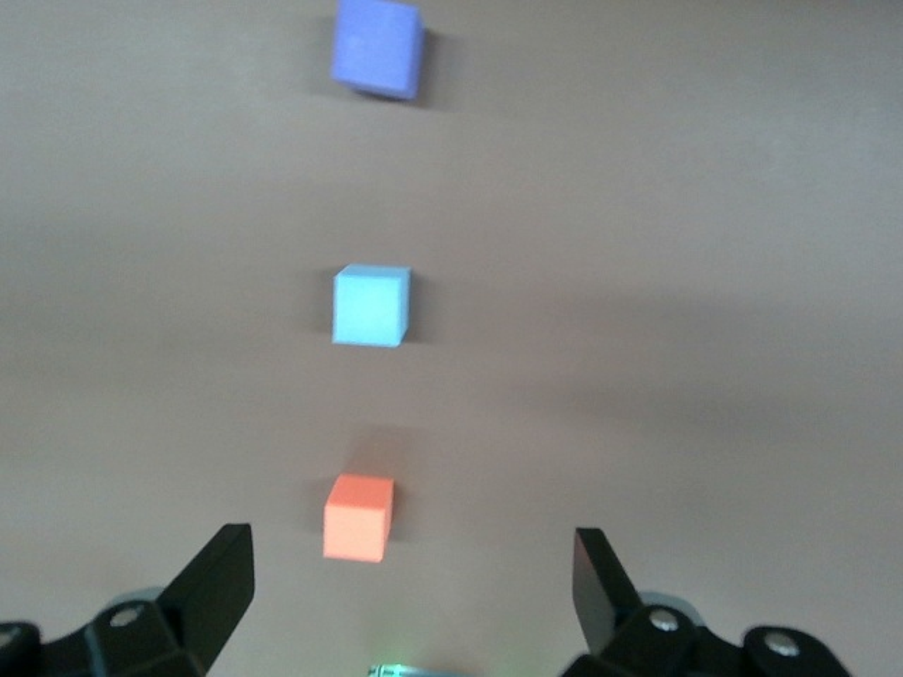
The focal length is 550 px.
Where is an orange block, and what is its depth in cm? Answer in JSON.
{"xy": [359, 507], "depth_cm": 55.5}
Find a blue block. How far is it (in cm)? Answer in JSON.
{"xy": [377, 50], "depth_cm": 42.6}
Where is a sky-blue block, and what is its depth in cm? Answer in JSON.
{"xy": [371, 295], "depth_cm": 47.8}
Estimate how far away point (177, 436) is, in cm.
59.7
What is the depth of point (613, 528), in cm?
61.5
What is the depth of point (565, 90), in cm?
48.2
